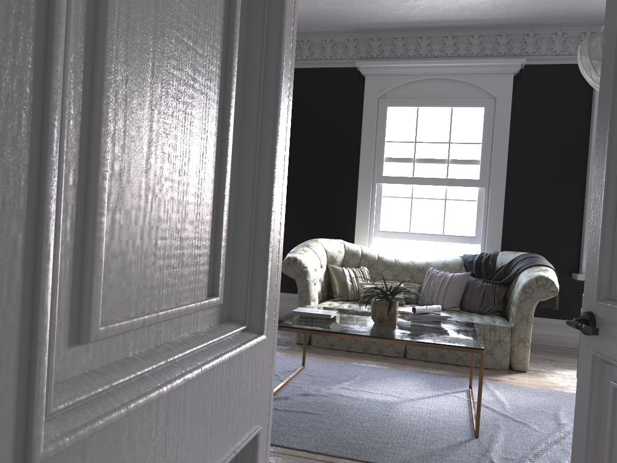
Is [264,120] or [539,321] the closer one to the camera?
[264,120]

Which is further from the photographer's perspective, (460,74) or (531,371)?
(460,74)

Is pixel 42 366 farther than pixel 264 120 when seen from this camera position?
No

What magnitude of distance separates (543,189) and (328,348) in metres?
3.39

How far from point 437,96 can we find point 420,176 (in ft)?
3.44

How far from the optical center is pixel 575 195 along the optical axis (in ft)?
21.4

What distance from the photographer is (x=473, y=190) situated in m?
6.81

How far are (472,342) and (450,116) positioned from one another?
160 inches

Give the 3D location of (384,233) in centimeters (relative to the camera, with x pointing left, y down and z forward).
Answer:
(-101, -11, 708)

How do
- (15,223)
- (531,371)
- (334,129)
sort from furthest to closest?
(334,129)
(531,371)
(15,223)

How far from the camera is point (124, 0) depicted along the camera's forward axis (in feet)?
1.82

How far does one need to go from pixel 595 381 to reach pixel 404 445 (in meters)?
1.65

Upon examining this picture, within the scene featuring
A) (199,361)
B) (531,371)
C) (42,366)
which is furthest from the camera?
(531,371)

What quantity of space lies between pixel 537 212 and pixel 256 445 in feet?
21.3

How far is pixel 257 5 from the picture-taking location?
87 centimetres

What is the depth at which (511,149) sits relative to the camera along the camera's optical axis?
22.0ft

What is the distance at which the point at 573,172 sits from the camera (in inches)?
258

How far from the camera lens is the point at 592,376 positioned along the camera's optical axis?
5.65 ft

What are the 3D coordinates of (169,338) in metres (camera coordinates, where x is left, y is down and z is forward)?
(0.18, 0.12, 0.69)

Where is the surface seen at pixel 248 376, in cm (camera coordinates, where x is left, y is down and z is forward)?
(10, 22, 86)

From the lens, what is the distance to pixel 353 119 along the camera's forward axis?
723 centimetres

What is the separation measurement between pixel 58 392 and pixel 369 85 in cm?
699

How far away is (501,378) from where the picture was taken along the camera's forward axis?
15.9 feet
